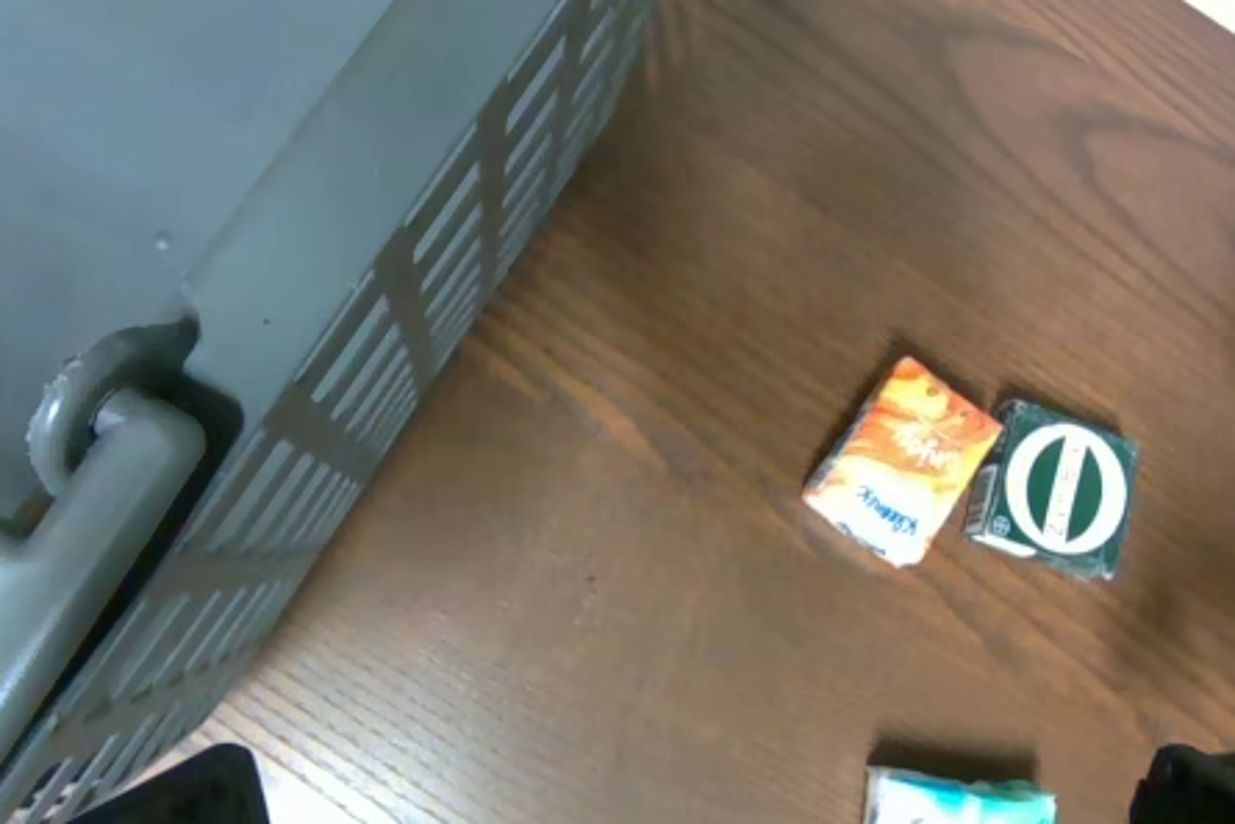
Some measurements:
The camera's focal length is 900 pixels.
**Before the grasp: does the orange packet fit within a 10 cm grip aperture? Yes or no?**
yes

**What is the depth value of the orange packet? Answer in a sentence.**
In camera coordinates, the orange packet has a depth of 36.9 cm.

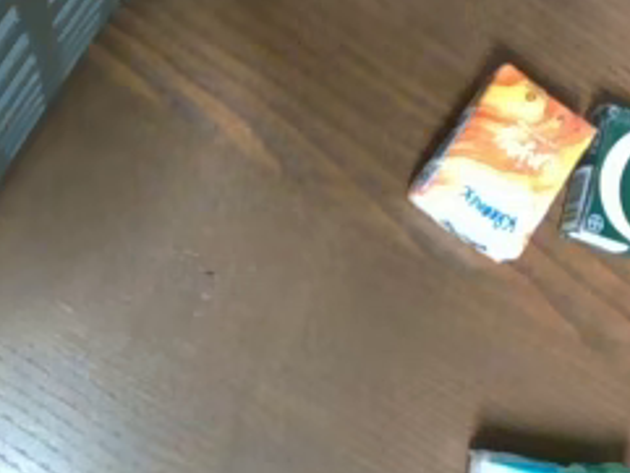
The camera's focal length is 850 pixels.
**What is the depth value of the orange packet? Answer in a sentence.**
In camera coordinates, the orange packet has a depth of 36.9 cm.

